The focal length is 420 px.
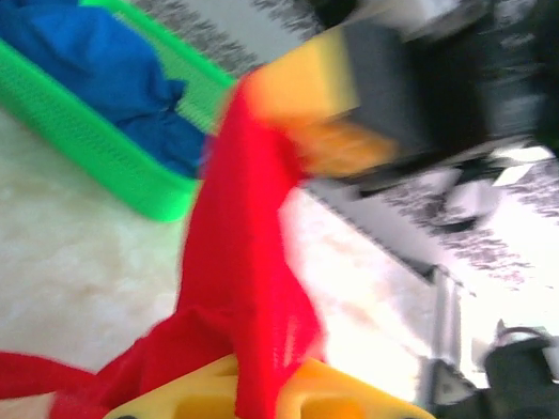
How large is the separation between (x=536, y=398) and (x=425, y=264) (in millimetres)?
377

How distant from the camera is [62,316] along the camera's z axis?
34.3 centimetres

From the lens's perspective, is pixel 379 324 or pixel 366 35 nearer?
pixel 366 35

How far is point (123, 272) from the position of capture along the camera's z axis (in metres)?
0.41

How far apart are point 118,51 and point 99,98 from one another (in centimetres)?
7.3

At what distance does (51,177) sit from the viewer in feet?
1.44

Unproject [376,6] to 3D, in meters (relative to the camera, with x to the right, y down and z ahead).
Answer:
(0.048, -0.099, 0.209)

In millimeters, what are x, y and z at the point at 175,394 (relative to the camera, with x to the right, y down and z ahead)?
(-18, 32, 70)

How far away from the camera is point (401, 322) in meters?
0.57

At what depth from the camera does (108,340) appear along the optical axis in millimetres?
349

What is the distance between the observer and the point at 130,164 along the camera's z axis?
408 mm

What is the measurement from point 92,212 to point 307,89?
0.35 m

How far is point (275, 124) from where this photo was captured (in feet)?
0.52

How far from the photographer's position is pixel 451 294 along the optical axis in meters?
0.69

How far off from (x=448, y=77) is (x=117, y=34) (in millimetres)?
469

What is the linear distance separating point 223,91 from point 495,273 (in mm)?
525

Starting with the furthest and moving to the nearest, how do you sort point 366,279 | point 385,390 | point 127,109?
point 366,279, point 127,109, point 385,390

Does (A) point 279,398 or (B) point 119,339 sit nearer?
(A) point 279,398

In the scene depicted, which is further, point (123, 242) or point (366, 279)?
point (366, 279)

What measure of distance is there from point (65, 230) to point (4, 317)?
10.7 cm

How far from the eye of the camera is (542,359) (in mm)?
392

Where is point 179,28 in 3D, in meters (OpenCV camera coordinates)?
(-0.172, -0.310, 0.720)

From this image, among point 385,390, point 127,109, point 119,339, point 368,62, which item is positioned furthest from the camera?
point 127,109
